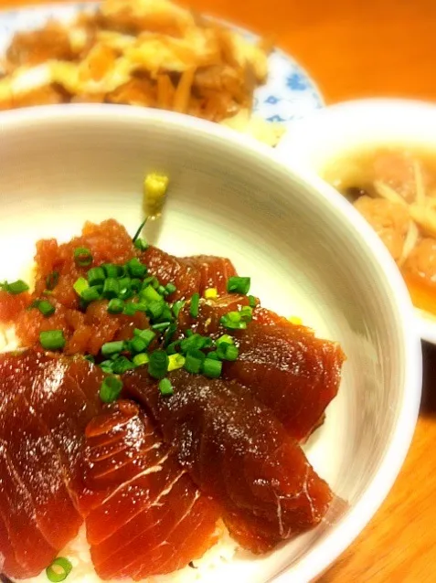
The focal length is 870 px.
Estimate how far from the lens the marinated tuna slice at (236, 457) is. Answer in cm. -> ~22.7 centimetres
To pick up the marinated tuna slice at (236, 457), how wide is it across (cm)? -> ~2.7 centimetres
